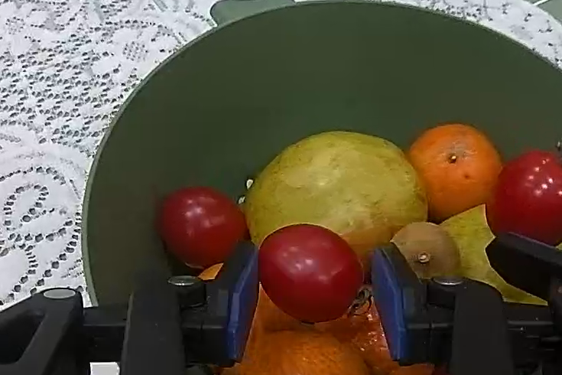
**If this photo were rotated 90 degrees counterclockwise, would the red cherry tomato seen at (309, 274) end up above or below the small brown fruit seen at (425, 250)?**
below

**If you traced a finger across the picture starting from its right side, would it hit the loose cherry tomato seen at (200, 227) after the small brown fruit seen at (425, 250)?**
yes

**A robot computes the horizontal offset from the red cherry tomato seen at (309, 274) to the orange seen at (456, 169) in image pixels, with x increasing rightward. Is that offset positive or negative?**
positive

**If the image were flipped left-to-right, on which side of the loose cherry tomato seen at (200, 227) would the large yellow-green fruit seen at (339, 184) be, left or right?**
left

**If someone pokes the right side of the large yellow-green fruit seen at (339, 184) from the camera's perspective, does it slide closer or farther with respect to the orange seen at (456, 169)?**
farther

